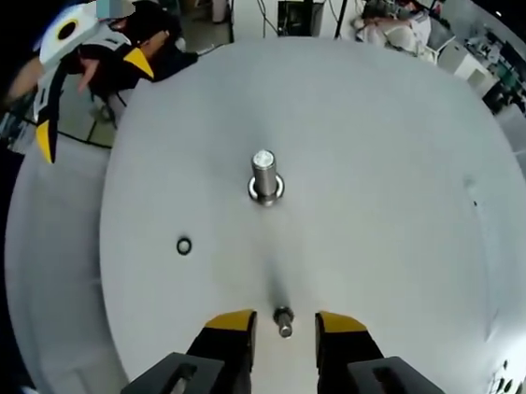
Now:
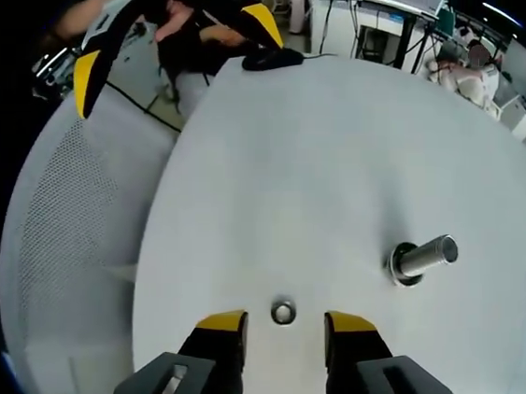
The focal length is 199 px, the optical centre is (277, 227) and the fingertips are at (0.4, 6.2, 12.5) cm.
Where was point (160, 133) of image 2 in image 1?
[97, 156]
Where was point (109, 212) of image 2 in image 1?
[71, 228]
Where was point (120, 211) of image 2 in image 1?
[78, 225]
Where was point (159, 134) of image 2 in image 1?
[96, 157]
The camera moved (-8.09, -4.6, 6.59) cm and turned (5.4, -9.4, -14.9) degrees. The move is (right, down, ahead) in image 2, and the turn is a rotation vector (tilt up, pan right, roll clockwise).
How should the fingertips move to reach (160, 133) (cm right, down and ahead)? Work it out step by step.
Same point in image 1: (97, 156)
Lens distortion: too large to triangulate
Depth ~ 19.9 cm
Right of the camera ~ -14.9 cm
Down from the camera ~ -12.0 cm
From the fingertips = (right, down, depth) - fingertips = (-14.9, -12.0, 19.9) - (0.4, 6.2, 12.5) = (-15.3, -18.2, 7.4) cm
Between the fingers? no
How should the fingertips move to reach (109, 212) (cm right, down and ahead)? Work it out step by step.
Same point in image 1: (71, 228)
Lens distortion: too large to triangulate
Depth ~ 16.1 cm
Right of the camera ~ -18.6 cm
Down from the camera ~ -1.6 cm
From the fingertips = (right, down, depth) - fingertips = (-18.6, -1.6, 16.1) - (0.4, 6.2, 12.5) = (-19.0, -7.8, 3.6) cm
Between the fingers? no
